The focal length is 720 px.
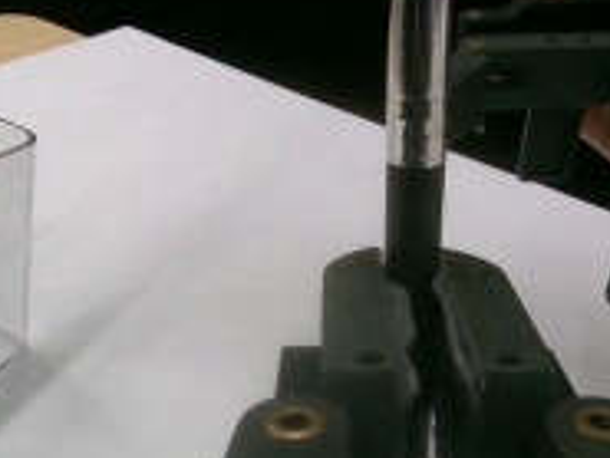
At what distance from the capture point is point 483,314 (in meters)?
0.08

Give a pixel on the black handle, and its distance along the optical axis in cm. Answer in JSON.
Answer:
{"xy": [410, 225], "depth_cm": 9.4}

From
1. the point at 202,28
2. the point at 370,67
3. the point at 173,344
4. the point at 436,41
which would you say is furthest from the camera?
the point at 202,28

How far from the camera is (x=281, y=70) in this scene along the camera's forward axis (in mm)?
1175

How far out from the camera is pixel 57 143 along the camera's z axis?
0.40m

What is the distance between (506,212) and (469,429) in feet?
1.29

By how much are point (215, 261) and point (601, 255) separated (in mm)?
244

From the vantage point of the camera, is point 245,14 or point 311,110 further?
point 245,14

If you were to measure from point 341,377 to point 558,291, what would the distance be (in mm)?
339

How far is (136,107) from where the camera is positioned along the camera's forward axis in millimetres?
457

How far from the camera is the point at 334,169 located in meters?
0.45

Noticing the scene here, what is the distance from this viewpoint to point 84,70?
48.7cm

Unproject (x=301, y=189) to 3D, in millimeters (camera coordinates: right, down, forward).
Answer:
(-1, -22, 416)

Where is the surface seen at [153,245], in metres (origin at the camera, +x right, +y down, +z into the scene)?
(-0.070, 0.008, 0.337)

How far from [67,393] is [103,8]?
3.795 ft

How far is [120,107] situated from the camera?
17.78 inches

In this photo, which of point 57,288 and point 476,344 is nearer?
point 476,344

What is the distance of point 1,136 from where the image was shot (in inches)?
8.84
